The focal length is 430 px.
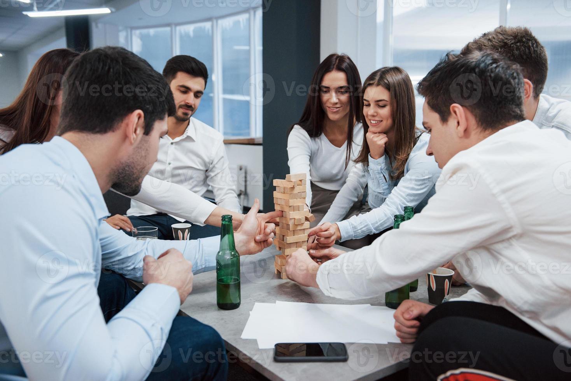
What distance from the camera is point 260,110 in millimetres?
7957

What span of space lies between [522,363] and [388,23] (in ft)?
13.2

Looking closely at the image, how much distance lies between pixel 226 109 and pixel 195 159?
581 centimetres

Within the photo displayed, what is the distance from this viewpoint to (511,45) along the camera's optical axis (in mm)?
1883

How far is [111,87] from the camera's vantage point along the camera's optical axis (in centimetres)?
108

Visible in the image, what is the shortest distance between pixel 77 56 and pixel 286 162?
2745mm

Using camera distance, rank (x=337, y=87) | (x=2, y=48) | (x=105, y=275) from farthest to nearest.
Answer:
(x=2, y=48) → (x=337, y=87) → (x=105, y=275)

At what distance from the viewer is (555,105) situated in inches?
79.8

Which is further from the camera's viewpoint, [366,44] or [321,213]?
[366,44]

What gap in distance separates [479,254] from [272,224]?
0.82 m

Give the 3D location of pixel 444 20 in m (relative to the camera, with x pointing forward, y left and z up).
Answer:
(3.98, -1.46, 1.56)

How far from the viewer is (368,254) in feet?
4.05

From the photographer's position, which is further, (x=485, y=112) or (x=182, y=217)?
(x=182, y=217)

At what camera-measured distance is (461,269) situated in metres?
1.20

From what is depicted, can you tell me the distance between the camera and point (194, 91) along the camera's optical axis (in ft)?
9.97

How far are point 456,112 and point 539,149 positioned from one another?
246 millimetres

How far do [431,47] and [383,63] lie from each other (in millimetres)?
511

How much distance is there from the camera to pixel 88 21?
793 centimetres

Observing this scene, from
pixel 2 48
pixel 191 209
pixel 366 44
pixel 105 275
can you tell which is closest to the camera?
pixel 105 275

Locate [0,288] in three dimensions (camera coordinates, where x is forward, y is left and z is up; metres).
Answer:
(0.87, 0.57, -0.20)

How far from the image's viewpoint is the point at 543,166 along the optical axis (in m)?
1.03

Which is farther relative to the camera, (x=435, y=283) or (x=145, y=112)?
(x=435, y=283)

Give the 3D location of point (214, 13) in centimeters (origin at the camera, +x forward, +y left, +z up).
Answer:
(816, 133, 333)
